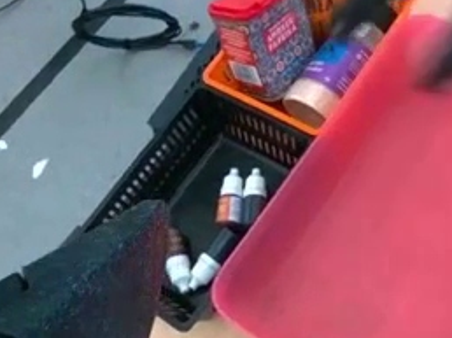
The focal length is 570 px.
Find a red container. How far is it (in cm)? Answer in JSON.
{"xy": [263, 27], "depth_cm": 41.3}
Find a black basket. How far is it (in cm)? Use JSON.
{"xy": [183, 177], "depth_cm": 45.3}
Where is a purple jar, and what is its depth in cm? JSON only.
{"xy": [333, 76], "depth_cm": 42.4}
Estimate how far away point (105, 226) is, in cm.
9.3
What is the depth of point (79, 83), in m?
1.687
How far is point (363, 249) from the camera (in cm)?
40.1
